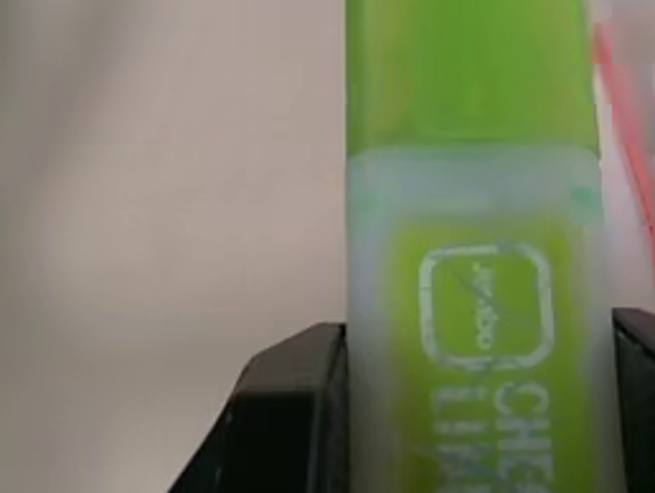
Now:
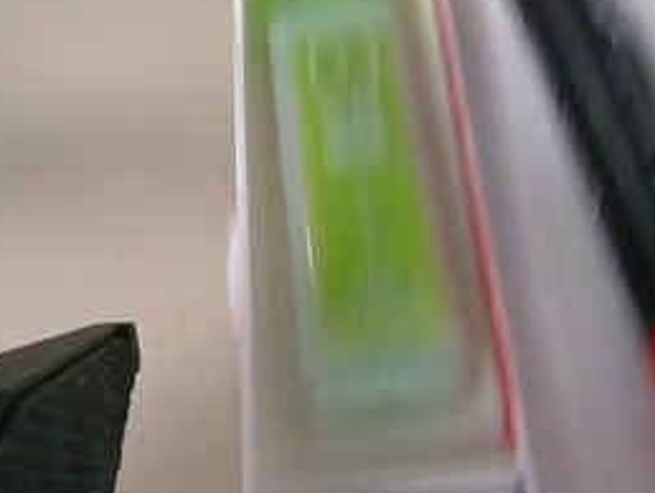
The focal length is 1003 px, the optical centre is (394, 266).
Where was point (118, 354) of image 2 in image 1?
on the gripper
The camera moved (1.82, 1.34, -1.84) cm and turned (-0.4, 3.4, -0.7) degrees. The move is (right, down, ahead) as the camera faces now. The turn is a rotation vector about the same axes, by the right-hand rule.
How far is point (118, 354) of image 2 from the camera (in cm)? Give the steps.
In image 1: it moves with the camera, so can't triangulate
Depth by eye ≈ 9.8 cm
